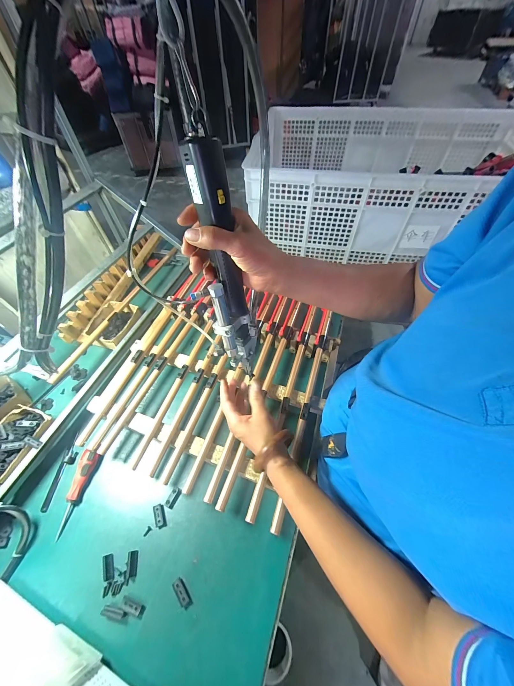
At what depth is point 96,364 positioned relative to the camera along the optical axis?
2.196 feet

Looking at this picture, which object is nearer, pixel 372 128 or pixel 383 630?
pixel 383 630

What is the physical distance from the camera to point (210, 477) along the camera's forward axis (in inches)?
19.97

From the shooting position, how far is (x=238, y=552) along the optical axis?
1.452ft

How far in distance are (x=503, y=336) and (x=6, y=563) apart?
776 mm

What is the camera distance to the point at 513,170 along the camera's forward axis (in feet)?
0.694

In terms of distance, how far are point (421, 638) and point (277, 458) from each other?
0.201 m

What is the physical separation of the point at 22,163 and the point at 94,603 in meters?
0.603

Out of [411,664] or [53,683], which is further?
[53,683]

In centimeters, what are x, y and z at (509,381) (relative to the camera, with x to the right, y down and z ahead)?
(17.6, 2.7, 17.4)

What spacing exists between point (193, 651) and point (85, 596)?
7.75 inches

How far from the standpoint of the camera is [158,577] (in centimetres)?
42.3

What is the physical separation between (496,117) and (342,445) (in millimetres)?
1514

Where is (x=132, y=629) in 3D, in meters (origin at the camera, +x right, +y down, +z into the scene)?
(-0.191, 0.440, 0.385)

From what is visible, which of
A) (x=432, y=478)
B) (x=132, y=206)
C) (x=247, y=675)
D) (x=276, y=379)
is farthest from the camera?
(x=132, y=206)

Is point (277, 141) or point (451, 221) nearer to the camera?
point (451, 221)

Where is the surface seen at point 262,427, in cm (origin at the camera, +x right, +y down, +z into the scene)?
(0.9, 12.5, 36.9)

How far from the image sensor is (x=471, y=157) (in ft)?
3.697

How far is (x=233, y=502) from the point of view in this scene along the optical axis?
18.77 inches

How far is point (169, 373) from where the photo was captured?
0.640 m

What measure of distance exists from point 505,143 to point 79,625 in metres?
1.975

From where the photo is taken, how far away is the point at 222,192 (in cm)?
25.4

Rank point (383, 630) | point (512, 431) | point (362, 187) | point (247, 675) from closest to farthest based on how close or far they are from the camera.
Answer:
1. point (512, 431)
2. point (383, 630)
3. point (247, 675)
4. point (362, 187)
